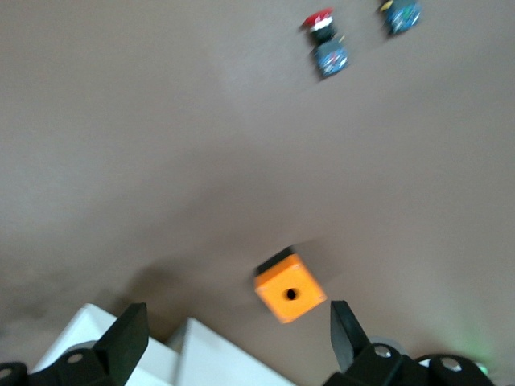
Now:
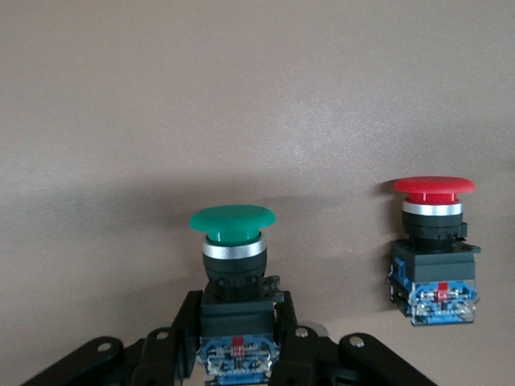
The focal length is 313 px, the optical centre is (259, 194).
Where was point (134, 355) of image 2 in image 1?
on the gripper
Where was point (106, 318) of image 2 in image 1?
[209, 123]
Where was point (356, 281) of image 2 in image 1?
[304, 70]
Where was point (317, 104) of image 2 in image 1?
out of view
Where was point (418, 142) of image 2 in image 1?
out of view
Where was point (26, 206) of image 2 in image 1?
[161, 86]
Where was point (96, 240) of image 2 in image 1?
[194, 90]
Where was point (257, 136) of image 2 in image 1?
[243, 21]
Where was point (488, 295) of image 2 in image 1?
[362, 58]
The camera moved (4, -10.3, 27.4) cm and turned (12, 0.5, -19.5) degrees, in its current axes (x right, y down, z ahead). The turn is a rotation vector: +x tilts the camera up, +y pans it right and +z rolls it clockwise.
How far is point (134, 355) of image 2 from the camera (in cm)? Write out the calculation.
Match in image 1: it moves with the camera, so can't triangulate
Estimated depth ≈ 11.1 cm
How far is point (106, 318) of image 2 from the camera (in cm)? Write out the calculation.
Match in image 1: (209, 123)
Lens distortion: small
Corrected for the turn = (209, 123) rotated by (-12, -0.5, 19.5) degrees = (223, 176)
Shift in y = 176 − 318 = -142 px
Pixels from centre = 176 − 194 = -18 px
Depth = (focal length × move down − pixels from centre × move ahead) ÷ shift = (313 × (-10.3) − (-18) × 27.4) ÷ (-142) = (-3223.9 − (-493.2)) ÷ (-142) = -2730.7 ÷ (-142) = 19.2 cm
